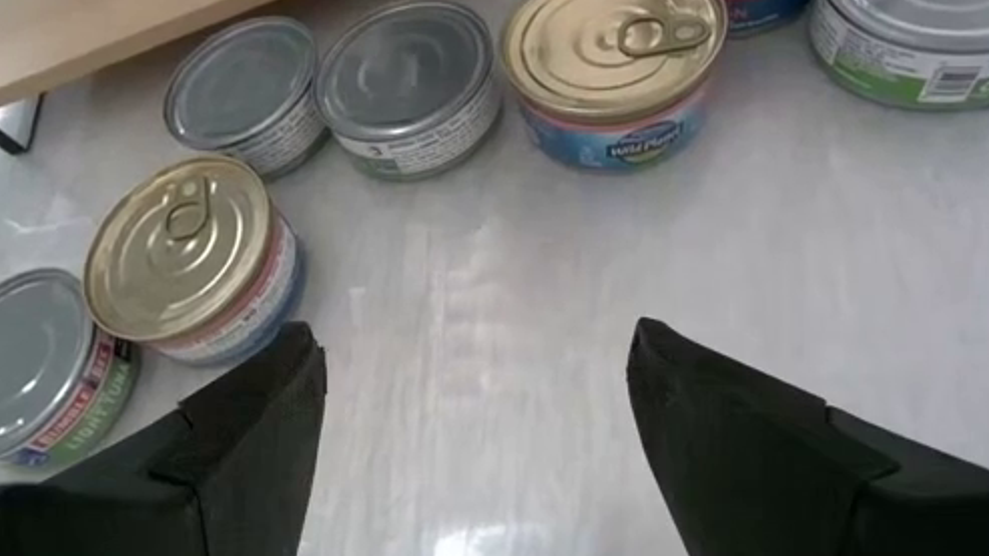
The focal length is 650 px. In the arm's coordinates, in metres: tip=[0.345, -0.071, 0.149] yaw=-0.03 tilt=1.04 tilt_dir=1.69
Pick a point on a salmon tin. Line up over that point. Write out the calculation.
Salmon tin: pixel (193, 269)
Spot straight below the gripper: (555, 554)
Gap right in the picture ≈ -0.128 m
Gap up in the picture ≈ 0.105 m
Picture right, in the arm's axes = (cos(yaw), sin(yaw)) = (cos(-0.03), sin(-0.03)) = (1.000, -0.030)
Picture up, in the arm's axes = (-sin(yaw), cos(yaw)) = (0.030, 1.000)
Move = gap right × picture right + gap up × picture up = -0.128 × (1.000, -0.030) + 0.105 × (0.030, 1.000) = (-0.125, 0.109) m
Goal = tip + move = (0.345, -0.071) + (-0.125, 0.109) = (0.220, 0.038) m
Distance to move = √((-0.125)² + 0.109²) = 0.166 m
Lined up to begin with (within 0.02 m)? 0.166 ≥ 0.02, so no
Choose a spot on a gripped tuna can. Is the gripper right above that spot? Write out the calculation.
Gripped tuna can: pixel (616, 27)
Spot straight below the gripper: (555, 554)
Gap right in the picture ≈ 0.055 m
Gap up in the picture ≈ 0.175 m
Picture right, in the arm's axes = (cos(yaw), sin(yaw)) = (cos(-0.03), sin(-0.03)) = (1.000, -0.030)
Picture up, in the arm's axes = (-sin(yaw), cos(yaw)) = (0.030, 1.000)
Move = gap right × picture right + gap up × picture up = 0.055 × (1.000, -0.030) + 0.175 × (0.030, 1.000) = (0.060, 0.173) m
Goal = tip + move = (0.345, -0.071) + (0.060, 0.173) = (0.405, 0.102) m
Distance to move = √(0.060² + 0.173²) = 0.183 m
Lined up (within 0.02 m)? 0.183 ≥ 0.02, so no
